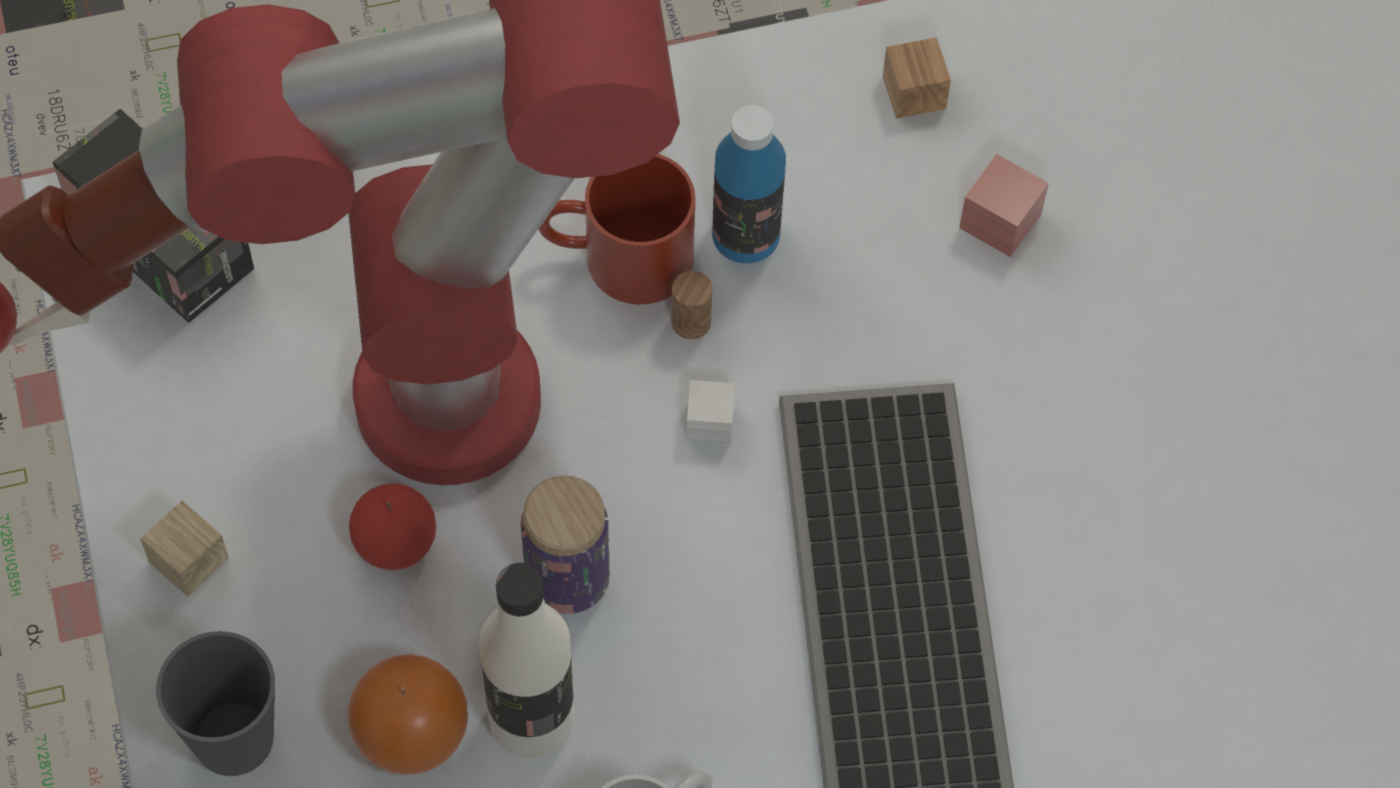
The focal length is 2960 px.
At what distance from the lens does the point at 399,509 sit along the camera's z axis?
82.16 inches

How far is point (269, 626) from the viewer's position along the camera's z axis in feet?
6.907

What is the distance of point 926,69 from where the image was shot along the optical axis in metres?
2.284

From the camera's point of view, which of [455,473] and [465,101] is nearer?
[465,101]

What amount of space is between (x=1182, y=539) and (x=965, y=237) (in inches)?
11.50

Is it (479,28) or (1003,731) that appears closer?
(479,28)

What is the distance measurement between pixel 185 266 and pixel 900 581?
0.566 metres

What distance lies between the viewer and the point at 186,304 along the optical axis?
219.4cm

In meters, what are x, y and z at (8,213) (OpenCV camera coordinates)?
(-0.450, -0.117, 1.929)

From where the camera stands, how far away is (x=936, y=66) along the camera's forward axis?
2.286m

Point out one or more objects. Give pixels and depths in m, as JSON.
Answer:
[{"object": "block", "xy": [184, 548], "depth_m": 2.088}, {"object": "cylinder", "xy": [691, 304], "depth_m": 2.172}]

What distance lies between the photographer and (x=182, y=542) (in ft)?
6.856

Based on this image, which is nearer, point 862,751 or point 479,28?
point 479,28

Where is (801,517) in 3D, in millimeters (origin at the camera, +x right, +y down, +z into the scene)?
(73, 89, 2136)

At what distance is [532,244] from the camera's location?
2.254 metres

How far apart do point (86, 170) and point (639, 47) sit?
59.8 cm

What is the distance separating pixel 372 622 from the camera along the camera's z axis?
210.8 centimetres

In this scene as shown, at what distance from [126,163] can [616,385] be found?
0.452m
